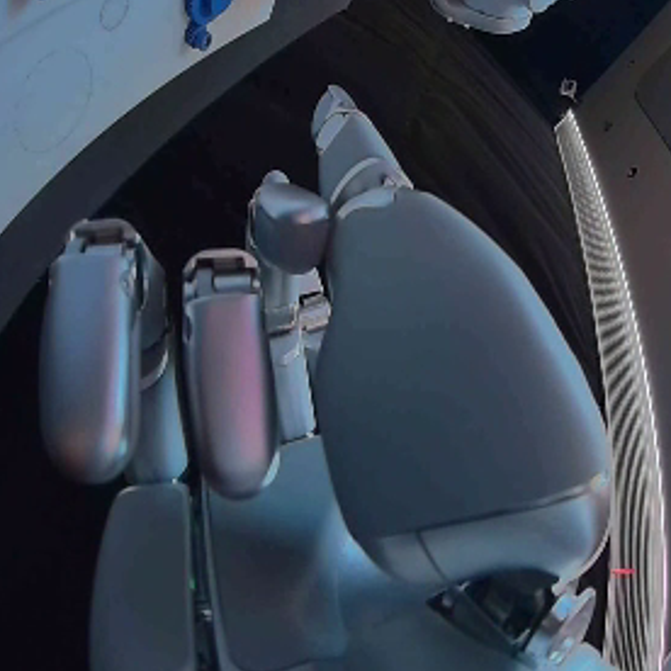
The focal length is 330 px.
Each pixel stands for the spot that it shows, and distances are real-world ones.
Q1. How distant is point (572, 198) from point (589, 256)?
A1. Close to 1.9 feet.

Q2. In terms of distance to the camera, which is greater: point (409, 47) or point (516, 79)?
A2. Point (516, 79) is the more distant one.

Q3. depth of point (572, 198)
A3. 6.3 feet or so.

Q4. When you look at this picture and think about how far things are from the camera, which would you say is nearer, point (589, 256) or point (207, 59)?
A4. Closer: point (207, 59)

Q5. For this image, determine the depth of point (638, 224).
A5. About 4.3 feet from the camera.

